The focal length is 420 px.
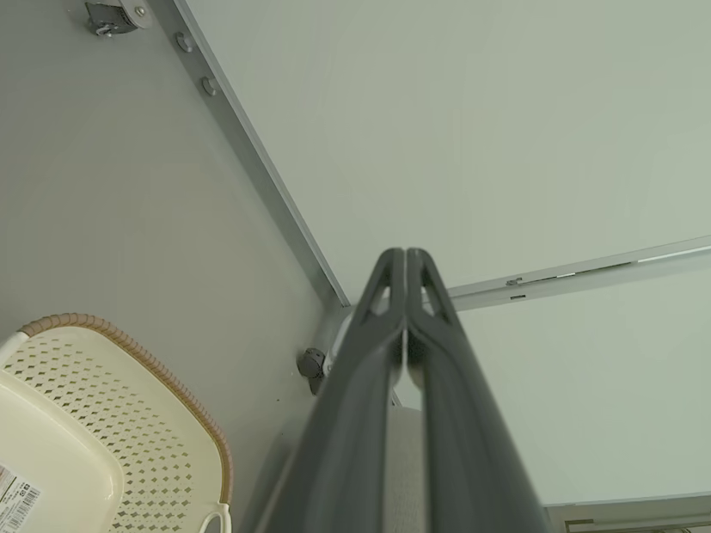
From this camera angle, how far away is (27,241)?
506 millimetres

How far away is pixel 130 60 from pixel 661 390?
1.379m

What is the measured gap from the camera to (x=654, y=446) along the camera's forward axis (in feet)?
3.851

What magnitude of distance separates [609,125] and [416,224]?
0.404m

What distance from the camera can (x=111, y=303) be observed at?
586 mm

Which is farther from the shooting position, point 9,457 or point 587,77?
point 587,77

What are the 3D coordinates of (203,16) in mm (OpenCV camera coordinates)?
(-259, -426, 708)

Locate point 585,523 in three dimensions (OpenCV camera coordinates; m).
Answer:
(2.411, 2.716, 4.306)

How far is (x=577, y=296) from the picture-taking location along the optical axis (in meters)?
0.914

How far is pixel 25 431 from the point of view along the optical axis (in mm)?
457

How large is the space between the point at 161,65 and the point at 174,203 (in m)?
0.252

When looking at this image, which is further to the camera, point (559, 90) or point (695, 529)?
point (695, 529)

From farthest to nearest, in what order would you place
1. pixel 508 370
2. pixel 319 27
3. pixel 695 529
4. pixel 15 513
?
pixel 695 529
pixel 508 370
pixel 319 27
pixel 15 513

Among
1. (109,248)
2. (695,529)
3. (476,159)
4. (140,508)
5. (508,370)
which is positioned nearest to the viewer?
(140,508)

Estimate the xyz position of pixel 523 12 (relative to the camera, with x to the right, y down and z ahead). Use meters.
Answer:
(0.259, -0.394, 0.603)

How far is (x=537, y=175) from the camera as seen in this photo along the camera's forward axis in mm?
765

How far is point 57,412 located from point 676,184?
99.3cm

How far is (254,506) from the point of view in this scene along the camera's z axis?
0.747 metres

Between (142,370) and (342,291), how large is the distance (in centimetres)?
62.5

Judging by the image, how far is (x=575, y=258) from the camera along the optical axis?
861 millimetres

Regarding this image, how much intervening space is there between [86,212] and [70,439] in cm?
27.8

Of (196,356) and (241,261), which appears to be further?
(241,261)

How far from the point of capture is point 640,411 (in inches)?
43.20
